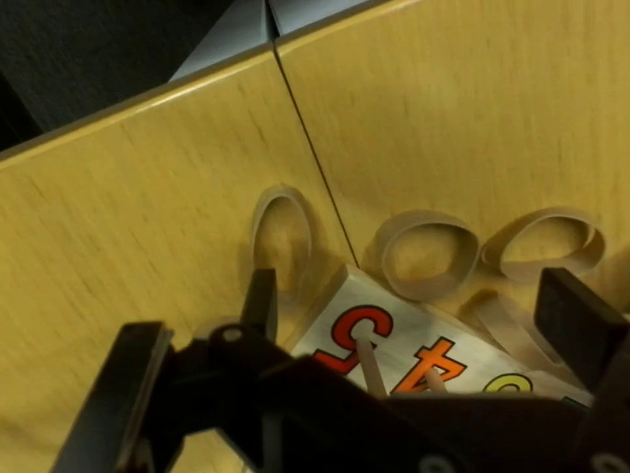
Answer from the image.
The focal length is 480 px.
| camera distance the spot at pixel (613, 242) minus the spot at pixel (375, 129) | 3 cm |
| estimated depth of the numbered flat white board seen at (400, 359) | 23 cm |
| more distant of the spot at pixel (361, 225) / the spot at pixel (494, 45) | the spot at pixel (361, 225) |
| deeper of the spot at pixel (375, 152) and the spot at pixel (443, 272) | the spot at pixel (443, 272) |
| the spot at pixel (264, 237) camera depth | 20 cm |
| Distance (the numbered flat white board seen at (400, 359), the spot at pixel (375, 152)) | 10 cm |
